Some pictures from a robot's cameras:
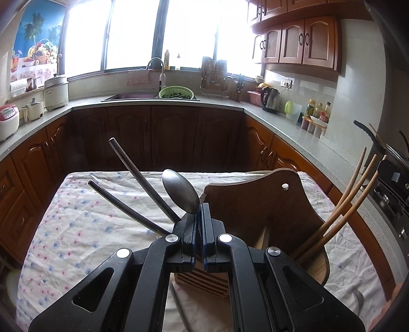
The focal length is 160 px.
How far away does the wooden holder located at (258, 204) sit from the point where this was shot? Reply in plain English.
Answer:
It's roughly 14.0 cm from the lens.
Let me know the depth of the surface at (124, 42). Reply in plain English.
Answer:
About 125.7 cm from the camera.
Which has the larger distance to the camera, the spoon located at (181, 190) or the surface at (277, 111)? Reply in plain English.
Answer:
Farther: the surface at (277, 111)
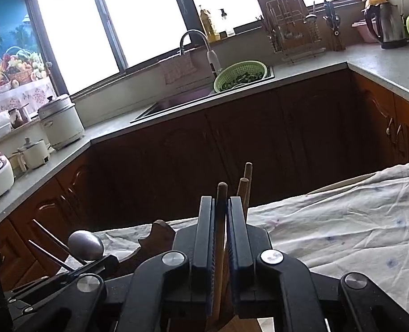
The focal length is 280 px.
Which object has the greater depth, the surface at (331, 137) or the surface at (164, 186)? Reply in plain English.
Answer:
Looks like the surface at (164, 186).
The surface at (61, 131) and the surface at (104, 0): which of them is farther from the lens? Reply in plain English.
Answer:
the surface at (104, 0)
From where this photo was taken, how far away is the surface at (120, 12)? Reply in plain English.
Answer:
Depth: 185.4 cm.
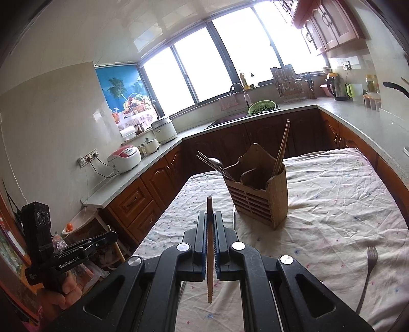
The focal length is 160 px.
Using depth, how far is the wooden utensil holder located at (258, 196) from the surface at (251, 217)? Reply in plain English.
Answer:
Approximately 10.5 cm.
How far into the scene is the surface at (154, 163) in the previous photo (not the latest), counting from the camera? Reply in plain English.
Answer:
About 148.5 cm from the camera.
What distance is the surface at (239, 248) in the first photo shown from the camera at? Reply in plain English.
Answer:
Roughly 7.0 cm.
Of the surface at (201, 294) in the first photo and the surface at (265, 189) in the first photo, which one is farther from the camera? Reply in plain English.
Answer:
My answer is the surface at (201, 294) in the first photo.
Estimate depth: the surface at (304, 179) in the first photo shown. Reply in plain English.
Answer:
The surface at (304, 179) in the first photo shown sits about 43.9 cm away.
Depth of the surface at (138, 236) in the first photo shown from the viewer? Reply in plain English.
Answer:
Maybe 24.0 cm.
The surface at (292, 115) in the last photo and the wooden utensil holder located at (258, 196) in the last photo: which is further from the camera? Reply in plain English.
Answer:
The surface at (292, 115) in the last photo is further away.
